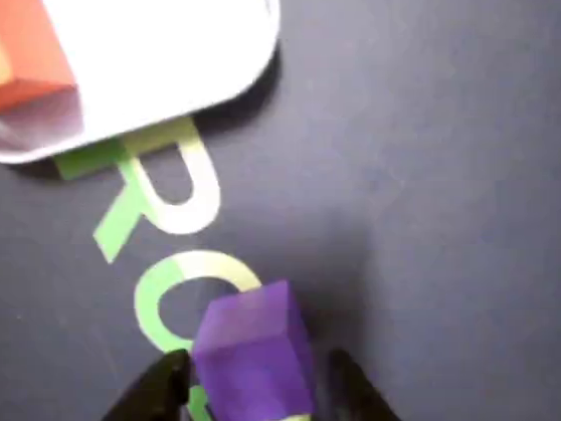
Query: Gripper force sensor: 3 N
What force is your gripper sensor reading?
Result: The gripper force sensor reads 3 N.
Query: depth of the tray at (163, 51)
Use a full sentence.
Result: The camera is separated from the tray at (163, 51) by 9.8 cm.
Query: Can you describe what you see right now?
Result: I see a purple block held near dark gripper fingertips above a dark surface with green and pale yellow lettering, and a white tray with an orange-red object in it at the upper left.
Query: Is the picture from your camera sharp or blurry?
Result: The picture is rather blurry.
